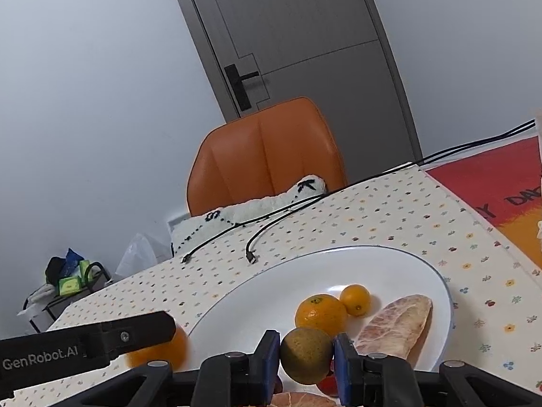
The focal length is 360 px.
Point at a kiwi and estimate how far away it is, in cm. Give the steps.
Pixel: (305, 349)
Opposite edges: (306, 327), (306, 384)
Size in pixels = 384 − 327 = 57 px
True size ≈ 2.1 cm
Depth = focal length × true size / size in pixels = 360 × 2.1 / 57 = 13.3 cm
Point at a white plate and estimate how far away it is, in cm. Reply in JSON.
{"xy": [265, 301], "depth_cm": 31.8}
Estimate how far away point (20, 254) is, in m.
1.707
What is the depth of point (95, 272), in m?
1.736
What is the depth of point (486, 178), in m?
0.433
